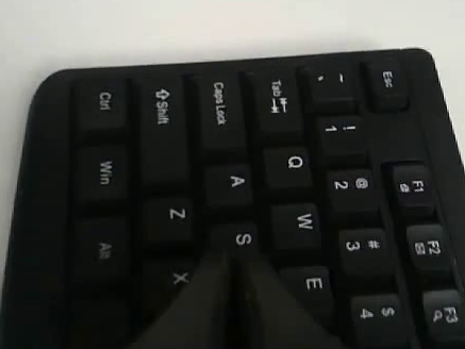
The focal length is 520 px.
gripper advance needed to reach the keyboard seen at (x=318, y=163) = 5 centimeters
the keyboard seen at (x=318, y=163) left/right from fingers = right by 3 centimeters
